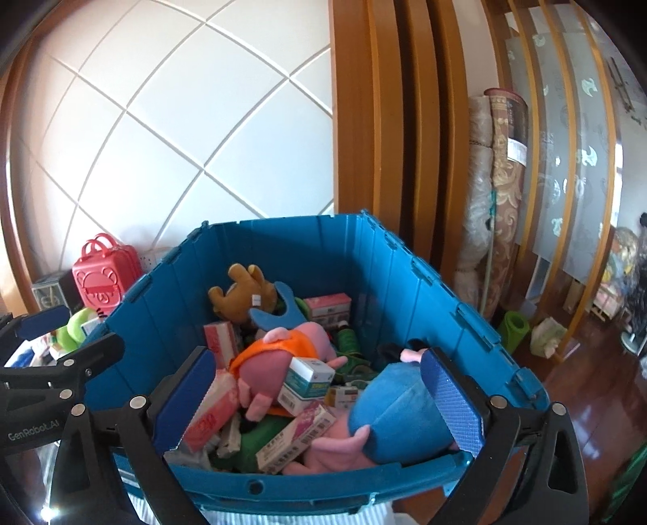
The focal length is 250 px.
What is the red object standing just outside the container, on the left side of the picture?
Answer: It is a small red case with a handle, shaped like a miniature suitcase.
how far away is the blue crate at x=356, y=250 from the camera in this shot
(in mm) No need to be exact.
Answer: The blue crate at x=356, y=250 sits about 602 mm away.
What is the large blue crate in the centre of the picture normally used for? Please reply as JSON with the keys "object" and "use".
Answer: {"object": "blue crate", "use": "storing and carrying items"}
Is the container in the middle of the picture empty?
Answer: No, it holds several plush toys and small boxes.
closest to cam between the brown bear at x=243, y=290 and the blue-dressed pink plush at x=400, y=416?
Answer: It's the blue-dressed pink plush.
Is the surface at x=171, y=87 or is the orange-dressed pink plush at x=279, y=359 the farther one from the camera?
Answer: The surface at x=171, y=87 is the farther one.
